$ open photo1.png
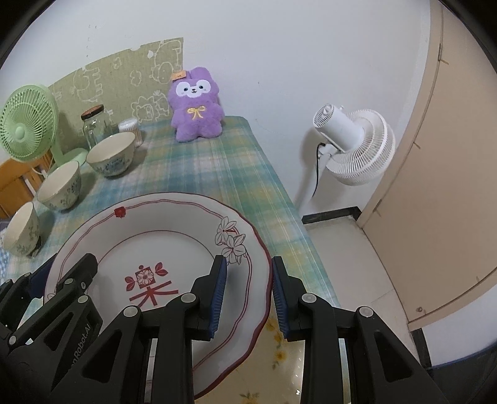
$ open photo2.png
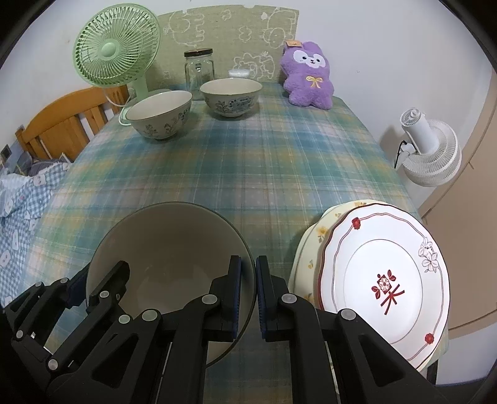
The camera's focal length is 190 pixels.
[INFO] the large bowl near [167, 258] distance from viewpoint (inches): 6.3
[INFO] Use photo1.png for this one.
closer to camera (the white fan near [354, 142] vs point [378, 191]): white fan near [354, 142]
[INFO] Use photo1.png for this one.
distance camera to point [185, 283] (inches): 5.1
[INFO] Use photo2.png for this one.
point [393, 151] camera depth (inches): 25.8
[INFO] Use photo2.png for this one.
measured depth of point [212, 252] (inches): 5.9
